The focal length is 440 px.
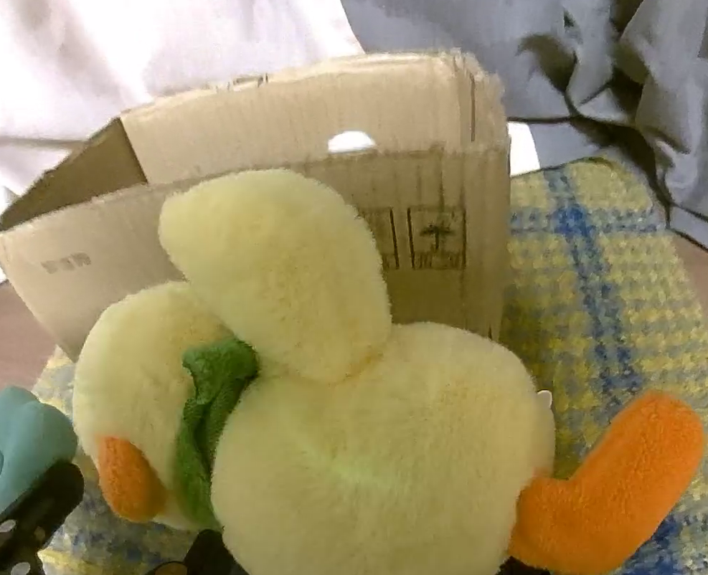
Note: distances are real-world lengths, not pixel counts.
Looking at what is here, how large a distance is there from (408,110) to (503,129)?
137 millimetres

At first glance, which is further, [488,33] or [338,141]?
[488,33]

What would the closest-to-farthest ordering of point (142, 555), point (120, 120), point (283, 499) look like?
1. point (283, 499)
2. point (142, 555)
3. point (120, 120)

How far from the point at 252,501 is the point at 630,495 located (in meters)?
0.063

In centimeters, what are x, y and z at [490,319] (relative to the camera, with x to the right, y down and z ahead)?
(4.9, 1.1, 15.6)

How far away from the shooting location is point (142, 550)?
7.28 inches

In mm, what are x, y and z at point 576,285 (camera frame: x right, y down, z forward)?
(152, -7, 279)

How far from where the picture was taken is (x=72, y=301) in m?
0.181

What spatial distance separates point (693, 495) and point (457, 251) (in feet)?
0.582

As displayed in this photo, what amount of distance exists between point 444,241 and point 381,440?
0.269 ft

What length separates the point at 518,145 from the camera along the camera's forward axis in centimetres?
39.6

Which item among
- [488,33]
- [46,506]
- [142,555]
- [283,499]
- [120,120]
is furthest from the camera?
[488,33]

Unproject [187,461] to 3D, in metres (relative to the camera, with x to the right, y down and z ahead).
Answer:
(-0.032, 0.032, 0.076)

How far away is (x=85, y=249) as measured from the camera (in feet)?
0.514

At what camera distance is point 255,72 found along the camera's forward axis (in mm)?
362

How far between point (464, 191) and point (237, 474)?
0.094m

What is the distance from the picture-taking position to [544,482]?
6.3 cm

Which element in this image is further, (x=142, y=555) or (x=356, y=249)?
(x=142, y=555)

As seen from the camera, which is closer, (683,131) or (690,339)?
(690,339)

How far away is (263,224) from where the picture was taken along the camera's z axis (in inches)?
2.61

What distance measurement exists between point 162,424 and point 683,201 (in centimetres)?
42.8

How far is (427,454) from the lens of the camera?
63mm

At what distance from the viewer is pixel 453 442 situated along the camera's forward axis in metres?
0.064
